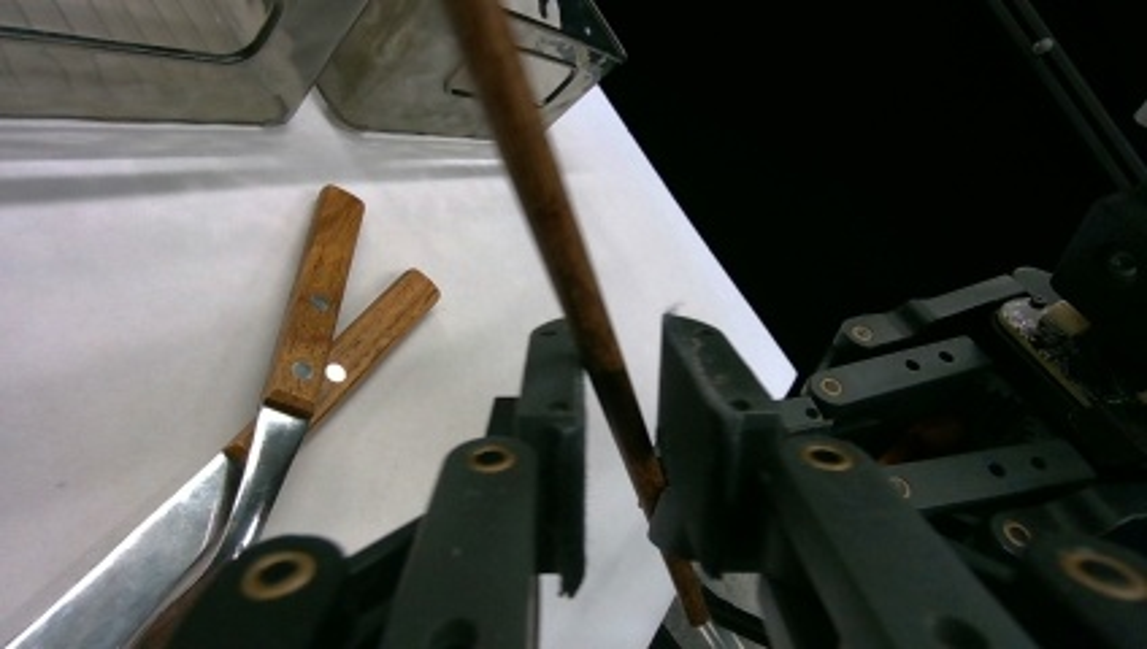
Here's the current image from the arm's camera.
Input: If I'm looking through this camera, how far away is the smooth brown wooden handle seen at (304, 344) (cm)? Just the number.
Output: 16.2
Input: Quick check: width of the smooth brown wooden handle seen at (304, 344) (cm)? Just the number.
Output: 1.4
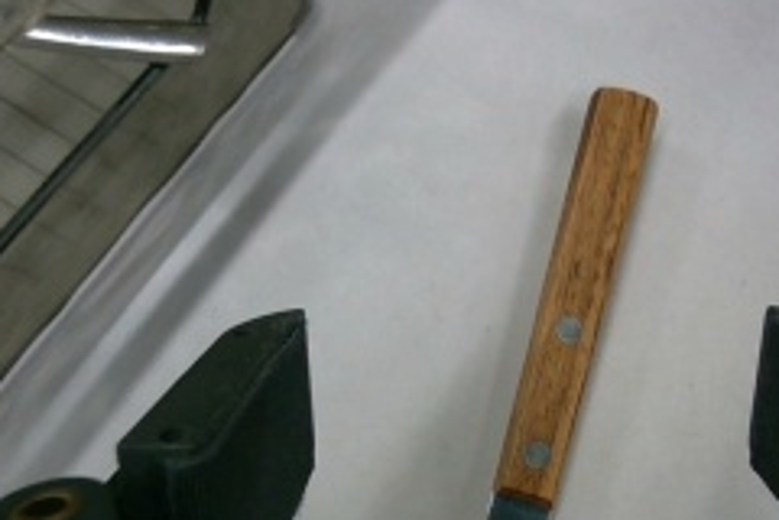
Input: If I'm looking through this camera, how far away is the smooth brown wooden handle seen at (621, 112) (cm)? Just the number.
Output: 16.8
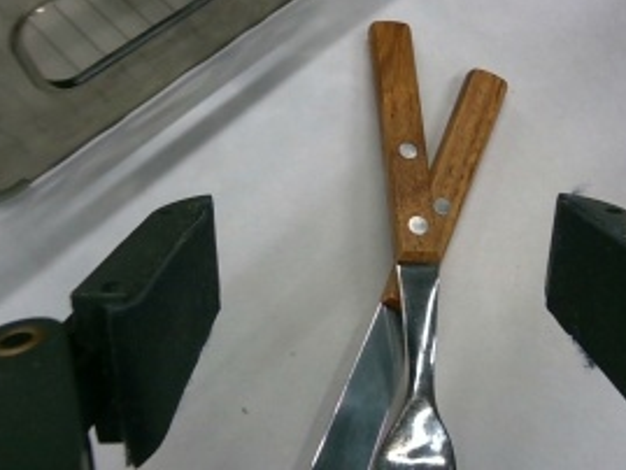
Input: If I'm looking through this camera, how far away is the smooth brown wooden handle seen at (401, 117) (cm)? Just the number.
Output: 17.1
